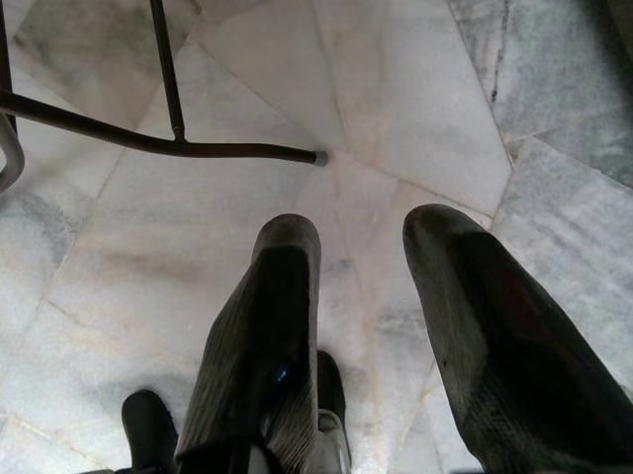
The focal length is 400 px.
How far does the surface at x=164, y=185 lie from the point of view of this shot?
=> About 0.703 m
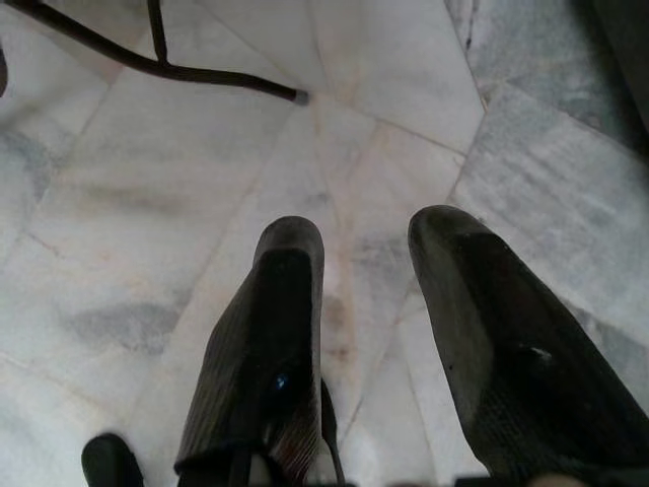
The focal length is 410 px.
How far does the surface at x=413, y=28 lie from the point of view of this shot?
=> About 0.759 m
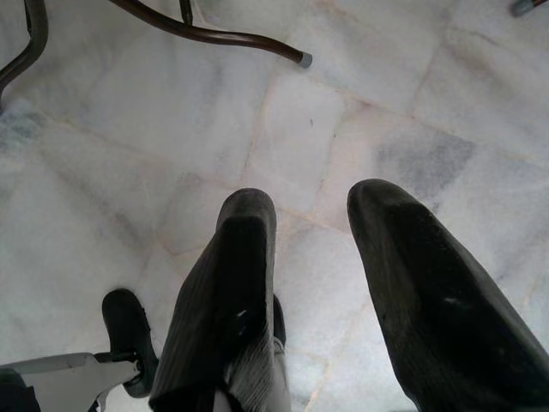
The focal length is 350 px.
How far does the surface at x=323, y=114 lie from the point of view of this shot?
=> About 0.671 m
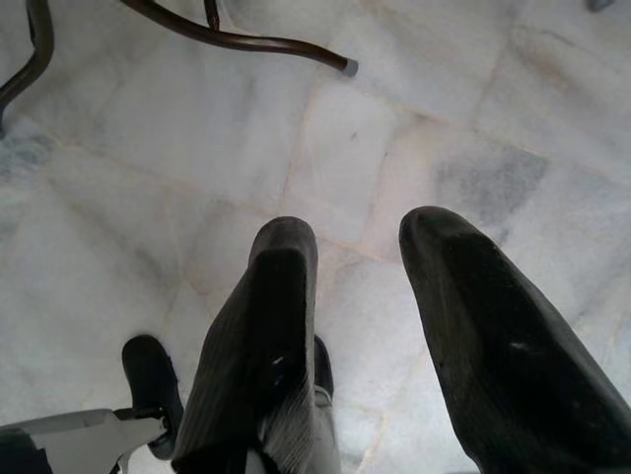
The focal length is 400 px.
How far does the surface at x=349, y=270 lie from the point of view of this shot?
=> About 0.649 m
